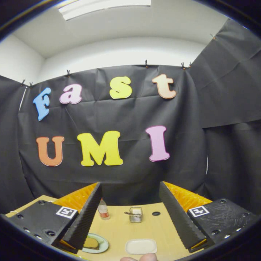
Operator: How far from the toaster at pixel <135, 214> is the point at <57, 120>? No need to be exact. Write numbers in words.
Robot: one hundred four centimetres
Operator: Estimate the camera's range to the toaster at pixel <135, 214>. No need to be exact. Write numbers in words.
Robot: fifty centimetres
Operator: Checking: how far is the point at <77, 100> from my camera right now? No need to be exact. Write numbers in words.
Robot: ninety-four centimetres
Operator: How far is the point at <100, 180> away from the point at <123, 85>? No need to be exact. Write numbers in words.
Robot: ninety-six centimetres
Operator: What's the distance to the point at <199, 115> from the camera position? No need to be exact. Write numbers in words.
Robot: eighty-eight centimetres
